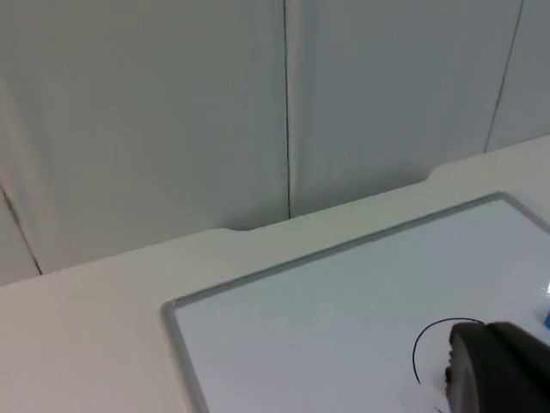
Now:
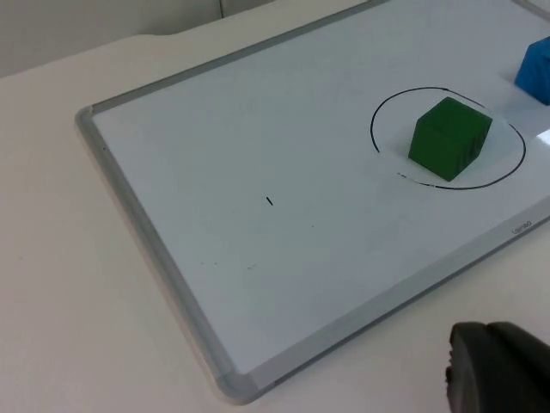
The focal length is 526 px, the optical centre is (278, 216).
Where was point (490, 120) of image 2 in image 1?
hidden
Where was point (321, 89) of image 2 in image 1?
[371, 307]
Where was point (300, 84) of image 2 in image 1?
[353, 299]
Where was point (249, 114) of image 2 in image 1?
[307, 324]
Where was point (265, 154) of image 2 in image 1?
[318, 369]
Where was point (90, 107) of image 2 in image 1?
[173, 301]
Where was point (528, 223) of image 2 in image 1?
out of view
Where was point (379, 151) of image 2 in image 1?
[419, 382]
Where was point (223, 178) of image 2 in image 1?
[279, 390]
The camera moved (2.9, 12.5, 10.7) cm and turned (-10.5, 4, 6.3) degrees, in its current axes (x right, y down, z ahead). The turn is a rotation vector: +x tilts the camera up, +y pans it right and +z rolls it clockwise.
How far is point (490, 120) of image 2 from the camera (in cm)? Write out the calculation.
Same point in image 1: hidden, so can't triangulate
Depth by eye ~ 49.5 cm
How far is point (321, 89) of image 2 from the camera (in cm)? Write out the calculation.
Same point in image 1: (371, 307)
Lens distortion: small
With the camera's turn undone = (371, 307) rotated by (10.5, -4, -6.3) degrees = (336, 201)
Parallax in y = 201 - 89 = 112 px
Pixels from centre = 201 - 216 = -15 px
Depth = (focal length * move down - pixels from centre * move ahead) / parallax = (526 * 12.5 - (-15) * 10.7) / 112 = (6575 - (-160.5)) / 112 = 6735.5 / 112 = 60.1 cm
